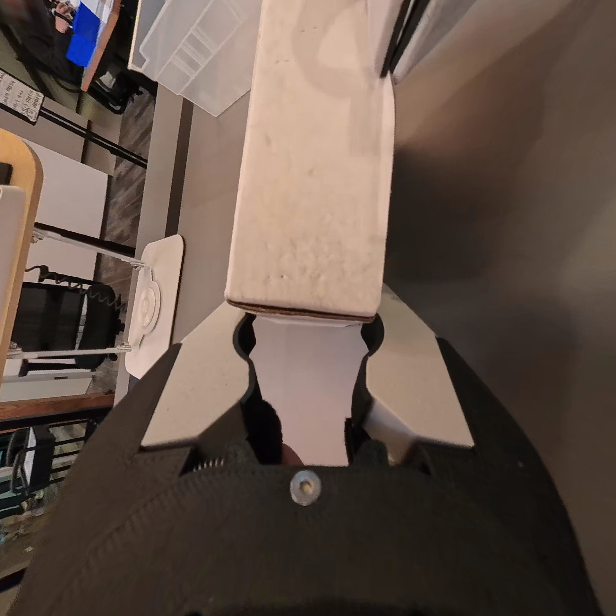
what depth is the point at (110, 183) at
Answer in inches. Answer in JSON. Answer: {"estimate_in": 155.7}
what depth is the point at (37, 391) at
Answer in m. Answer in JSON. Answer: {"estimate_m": 2.890}
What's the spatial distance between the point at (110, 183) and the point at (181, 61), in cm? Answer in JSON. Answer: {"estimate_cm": 495.6}
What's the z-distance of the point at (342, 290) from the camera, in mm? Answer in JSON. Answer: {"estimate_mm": 84}
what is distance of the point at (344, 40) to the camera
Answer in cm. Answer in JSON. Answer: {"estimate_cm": 9.0}
